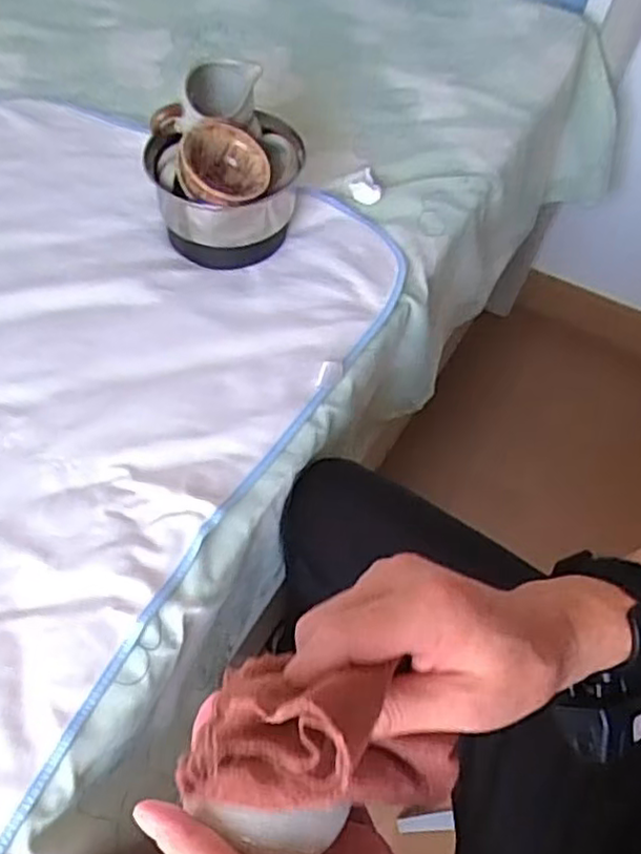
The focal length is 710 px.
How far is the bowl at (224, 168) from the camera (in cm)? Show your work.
Endpoints: (177, 164), (270, 164)
Real size ≈ 9.1 cm
Size in pixels = 270 - 177 = 93 px
Depth = focal length * real size / size in pixels = 710 * 9.1 / 93 = 69.5 cm
